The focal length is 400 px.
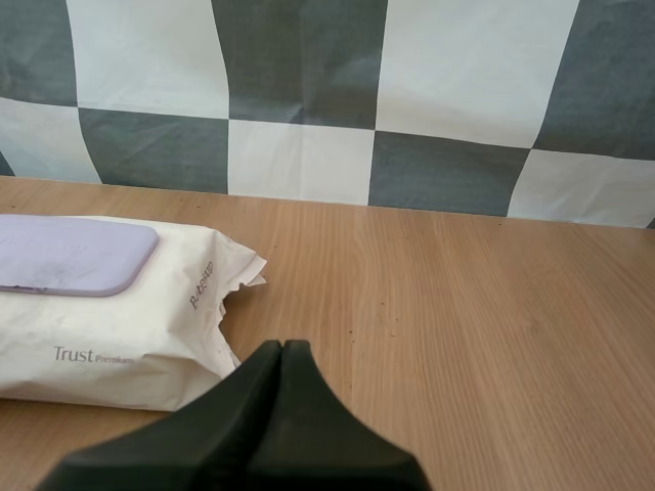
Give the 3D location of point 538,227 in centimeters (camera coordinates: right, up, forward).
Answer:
(22.8, 2.4, 43.1)

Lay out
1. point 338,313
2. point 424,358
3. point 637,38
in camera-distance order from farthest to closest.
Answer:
point 637,38
point 338,313
point 424,358

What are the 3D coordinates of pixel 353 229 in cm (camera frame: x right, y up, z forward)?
(2.4, 2.0, 40.3)

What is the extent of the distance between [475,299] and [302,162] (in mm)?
229

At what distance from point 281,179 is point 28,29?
0.284 meters

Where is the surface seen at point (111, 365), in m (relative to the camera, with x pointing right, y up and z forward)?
(-0.107, -0.057, 0.192)

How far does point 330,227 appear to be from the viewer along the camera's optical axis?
404 mm

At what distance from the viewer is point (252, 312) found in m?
0.298

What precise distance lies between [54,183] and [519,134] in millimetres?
498

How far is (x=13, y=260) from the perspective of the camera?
214 mm

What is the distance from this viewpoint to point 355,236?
1.287 ft

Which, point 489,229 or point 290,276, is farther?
point 489,229

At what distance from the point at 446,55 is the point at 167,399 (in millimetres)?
352

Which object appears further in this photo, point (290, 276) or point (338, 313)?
point (290, 276)

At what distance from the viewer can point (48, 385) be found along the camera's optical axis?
0.638 feet

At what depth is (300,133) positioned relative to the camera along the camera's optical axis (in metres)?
0.421

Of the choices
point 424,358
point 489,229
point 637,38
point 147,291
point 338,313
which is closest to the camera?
point 147,291

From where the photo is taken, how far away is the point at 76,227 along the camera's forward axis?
24.6cm

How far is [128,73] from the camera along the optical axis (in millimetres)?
400

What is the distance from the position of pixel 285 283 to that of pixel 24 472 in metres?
0.194

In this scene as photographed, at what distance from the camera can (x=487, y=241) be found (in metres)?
0.401

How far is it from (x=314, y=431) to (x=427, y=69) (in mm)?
372

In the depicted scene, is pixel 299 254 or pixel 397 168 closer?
pixel 299 254
